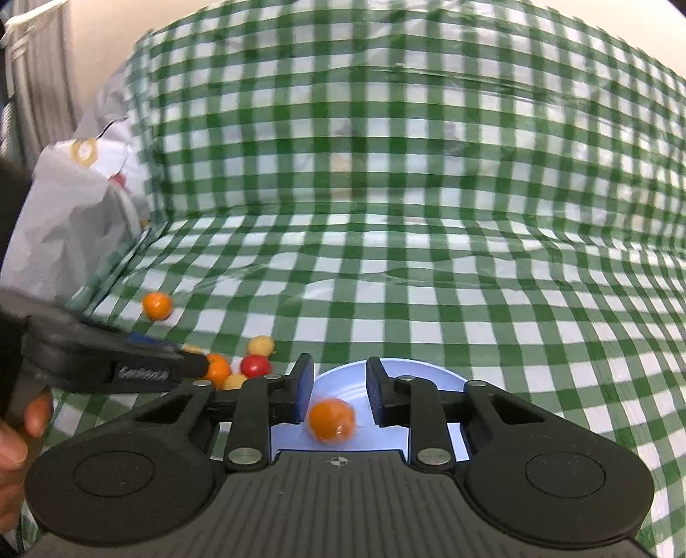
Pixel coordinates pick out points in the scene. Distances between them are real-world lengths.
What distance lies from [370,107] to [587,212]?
43.0 cm

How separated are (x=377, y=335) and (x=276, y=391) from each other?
0.773ft

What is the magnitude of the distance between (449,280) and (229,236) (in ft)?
1.099

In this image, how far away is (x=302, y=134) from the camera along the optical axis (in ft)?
1.527

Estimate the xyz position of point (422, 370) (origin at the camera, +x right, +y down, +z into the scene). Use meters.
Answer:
(0.071, 0.072, 0.266)

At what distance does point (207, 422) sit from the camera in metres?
0.076

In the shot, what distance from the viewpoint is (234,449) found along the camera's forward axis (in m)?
0.058

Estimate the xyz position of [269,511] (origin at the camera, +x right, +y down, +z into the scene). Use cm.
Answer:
(-1.1, 3.6, 4.2)

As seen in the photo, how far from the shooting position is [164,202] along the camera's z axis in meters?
0.486

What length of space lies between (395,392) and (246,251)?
1.304 ft

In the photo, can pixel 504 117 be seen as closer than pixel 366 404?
No

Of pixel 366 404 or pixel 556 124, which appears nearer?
pixel 366 404

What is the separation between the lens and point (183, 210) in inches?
21.20

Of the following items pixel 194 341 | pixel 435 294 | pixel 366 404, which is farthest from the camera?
pixel 435 294

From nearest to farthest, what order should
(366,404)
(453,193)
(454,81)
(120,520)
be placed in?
(120,520), (366,404), (454,81), (453,193)

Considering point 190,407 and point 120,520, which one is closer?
point 120,520

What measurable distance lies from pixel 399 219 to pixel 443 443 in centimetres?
45.7

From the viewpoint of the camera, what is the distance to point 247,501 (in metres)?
0.044

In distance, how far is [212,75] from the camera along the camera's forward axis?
426 millimetres

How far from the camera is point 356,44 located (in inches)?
15.35

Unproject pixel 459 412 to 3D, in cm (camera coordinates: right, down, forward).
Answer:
(3.5, 3.7, 8.5)

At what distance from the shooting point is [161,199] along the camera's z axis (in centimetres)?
48.2

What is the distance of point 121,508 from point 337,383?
0.239 metres
